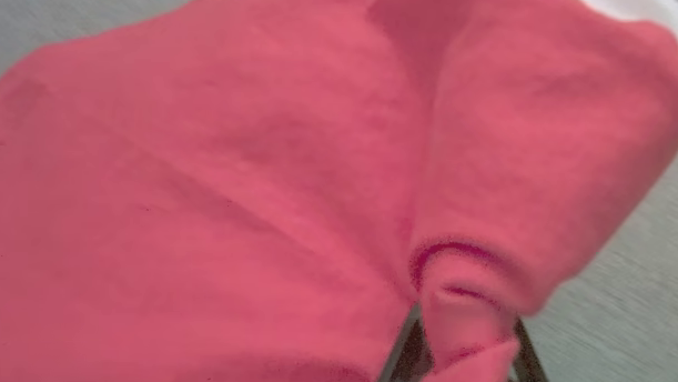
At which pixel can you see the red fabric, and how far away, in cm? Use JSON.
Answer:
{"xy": [133, 248], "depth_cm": 12.7}

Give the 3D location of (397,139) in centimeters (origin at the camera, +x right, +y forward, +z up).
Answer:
(1.3, 12.4, 1.1)

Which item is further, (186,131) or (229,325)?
(186,131)

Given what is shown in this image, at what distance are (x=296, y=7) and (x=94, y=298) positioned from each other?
0.266ft

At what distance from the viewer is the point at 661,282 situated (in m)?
0.161

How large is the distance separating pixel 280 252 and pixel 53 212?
0.176 ft

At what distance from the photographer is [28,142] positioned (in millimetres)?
152

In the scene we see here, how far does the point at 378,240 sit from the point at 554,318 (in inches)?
2.69

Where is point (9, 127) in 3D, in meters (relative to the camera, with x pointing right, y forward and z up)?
(-0.081, 0.158, 0.015)

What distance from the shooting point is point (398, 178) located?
121 mm

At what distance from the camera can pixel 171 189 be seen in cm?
13.3

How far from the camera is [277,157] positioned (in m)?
0.130

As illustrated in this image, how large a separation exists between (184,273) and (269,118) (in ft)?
0.129

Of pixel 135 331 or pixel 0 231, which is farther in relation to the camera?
pixel 0 231

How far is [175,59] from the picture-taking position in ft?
0.493

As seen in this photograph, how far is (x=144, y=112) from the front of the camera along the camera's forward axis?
0.145 metres

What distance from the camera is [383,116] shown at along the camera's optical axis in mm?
126
